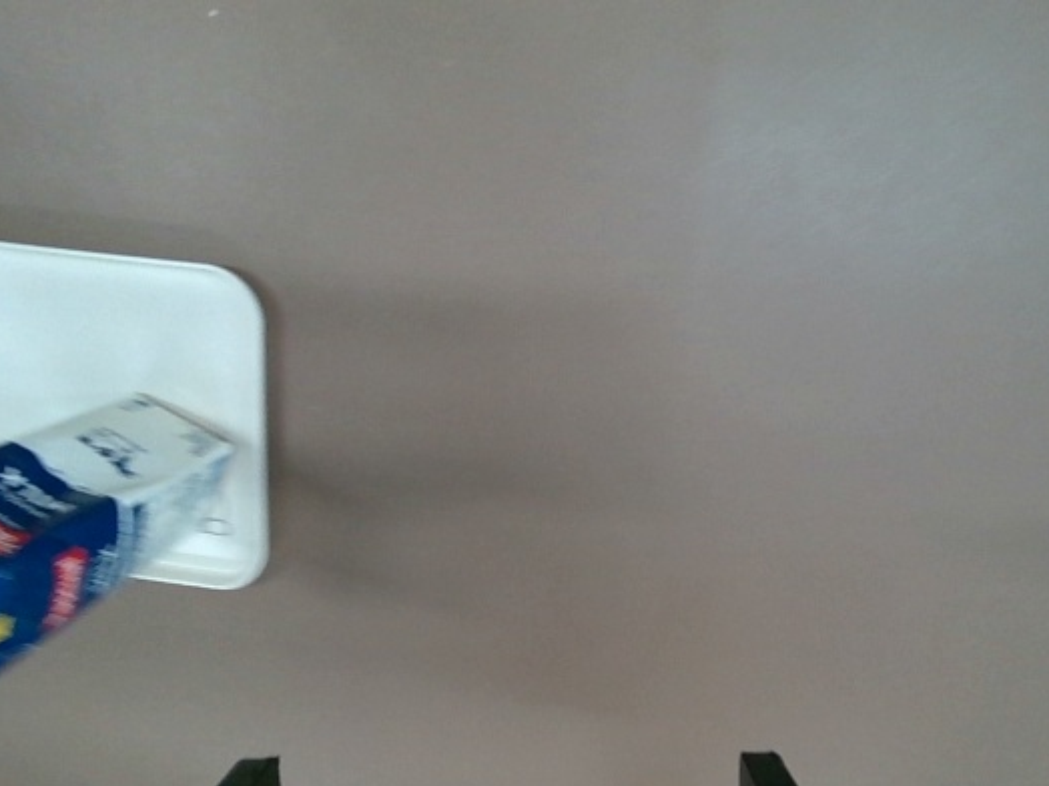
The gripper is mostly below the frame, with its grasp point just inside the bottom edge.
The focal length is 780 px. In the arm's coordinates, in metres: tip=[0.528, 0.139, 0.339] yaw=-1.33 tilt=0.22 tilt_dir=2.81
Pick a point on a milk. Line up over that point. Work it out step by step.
Milk: at (37, 552)
Where the gripper would land: (603, 421)
Error right in the picture ≈ -0.249 m
Error up in the picture ≈ -0.025 m
Picture right, in the arm's axes = (cos(yaw), sin(yaw)) = (cos(-1.33), sin(-1.33)) = (0.238, -0.971)
Picture up, in the arm's axes = (-sin(yaw), cos(yaw)) = (0.971, 0.238)
Move = error right × picture right + error up × picture up = -0.249 × (0.238, -0.971) + (-0.025) × (0.971, 0.238) = (-0.084, 0.236) m
New position = tip + move = (0.528, 0.139) + (-0.084, 0.236) = (0.444, 0.375) m
Length of the move = √((-0.084)² + 0.236²) = 0.251 m
Lined up to begin with (within 0.02 m)? 0.251 ≥ 0.02, so no
